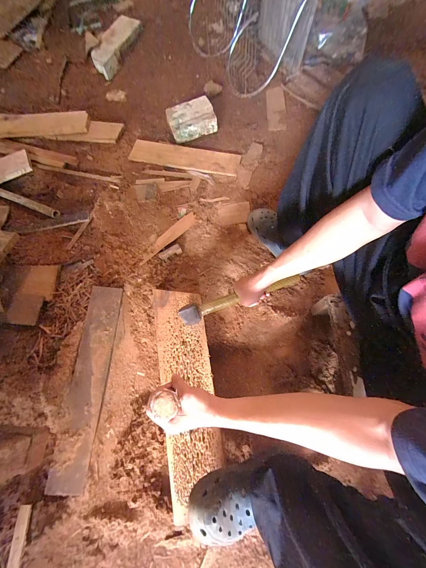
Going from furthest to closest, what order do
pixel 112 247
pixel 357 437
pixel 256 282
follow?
pixel 112 247
pixel 256 282
pixel 357 437

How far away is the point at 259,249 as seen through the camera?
29.56 inches

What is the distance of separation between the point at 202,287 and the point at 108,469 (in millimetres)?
493

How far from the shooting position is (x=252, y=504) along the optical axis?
0.416 meters

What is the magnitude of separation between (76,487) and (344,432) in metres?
0.593

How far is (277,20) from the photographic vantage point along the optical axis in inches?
42.22

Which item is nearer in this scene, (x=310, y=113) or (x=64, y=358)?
(x=64, y=358)

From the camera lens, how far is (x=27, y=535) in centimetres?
49.4

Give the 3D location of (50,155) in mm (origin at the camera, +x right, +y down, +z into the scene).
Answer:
(-623, -492, 879)

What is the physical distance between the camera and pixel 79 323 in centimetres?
63.1

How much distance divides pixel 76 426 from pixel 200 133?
102.5 cm

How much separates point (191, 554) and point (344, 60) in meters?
1.882

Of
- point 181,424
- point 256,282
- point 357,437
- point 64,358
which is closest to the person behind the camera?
point 357,437

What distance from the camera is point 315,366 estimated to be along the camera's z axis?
0.616 m

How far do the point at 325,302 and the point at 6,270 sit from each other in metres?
0.912

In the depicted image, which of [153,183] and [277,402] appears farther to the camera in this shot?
[153,183]

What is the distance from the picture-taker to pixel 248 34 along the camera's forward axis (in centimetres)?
95.5

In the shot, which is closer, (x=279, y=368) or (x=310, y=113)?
(x=279, y=368)

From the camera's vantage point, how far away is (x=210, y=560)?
0.490m

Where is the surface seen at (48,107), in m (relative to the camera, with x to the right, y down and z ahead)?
(-0.781, -0.839, 1.087)

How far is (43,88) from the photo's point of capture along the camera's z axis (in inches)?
41.17

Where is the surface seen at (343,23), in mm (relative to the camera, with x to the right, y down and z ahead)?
(657, -1307, 1150)

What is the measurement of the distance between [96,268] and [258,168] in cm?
66.7
